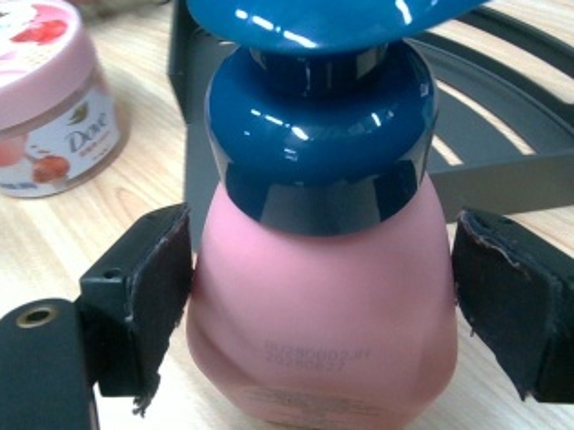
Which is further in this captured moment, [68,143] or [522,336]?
[68,143]

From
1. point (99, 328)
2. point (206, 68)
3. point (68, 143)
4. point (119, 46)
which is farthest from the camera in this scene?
point (119, 46)

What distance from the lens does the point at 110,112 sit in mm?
228

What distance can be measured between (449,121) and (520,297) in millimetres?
185

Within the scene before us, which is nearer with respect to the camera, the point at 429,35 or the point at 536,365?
the point at 536,365

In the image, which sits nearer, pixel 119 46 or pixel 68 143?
pixel 68 143

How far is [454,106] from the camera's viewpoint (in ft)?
0.799

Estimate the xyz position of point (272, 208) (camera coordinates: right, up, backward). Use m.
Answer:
(-0.002, 0.001, -0.066)

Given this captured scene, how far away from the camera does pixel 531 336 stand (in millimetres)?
73

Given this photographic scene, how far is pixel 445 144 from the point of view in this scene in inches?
8.90

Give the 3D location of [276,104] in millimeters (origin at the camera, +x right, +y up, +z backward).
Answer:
(-2, 16, -58)

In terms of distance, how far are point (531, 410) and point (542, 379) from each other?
0.318 ft

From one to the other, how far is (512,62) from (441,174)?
0.463ft

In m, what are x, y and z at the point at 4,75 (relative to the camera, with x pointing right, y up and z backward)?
(-0.130, 0.064, -0.179)

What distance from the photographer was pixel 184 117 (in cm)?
25.1

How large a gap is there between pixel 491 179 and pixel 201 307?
14.1 centimetres

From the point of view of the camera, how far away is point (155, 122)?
0.258m

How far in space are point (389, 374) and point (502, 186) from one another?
129 millimetres

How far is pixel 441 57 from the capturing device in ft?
0.889

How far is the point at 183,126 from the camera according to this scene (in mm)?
255

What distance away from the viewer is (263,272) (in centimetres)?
7.7

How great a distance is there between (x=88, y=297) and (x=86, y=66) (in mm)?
181

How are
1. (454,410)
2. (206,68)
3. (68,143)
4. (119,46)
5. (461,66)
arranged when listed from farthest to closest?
(119,46), (206,68), (461,66), (68,143), (454,410)
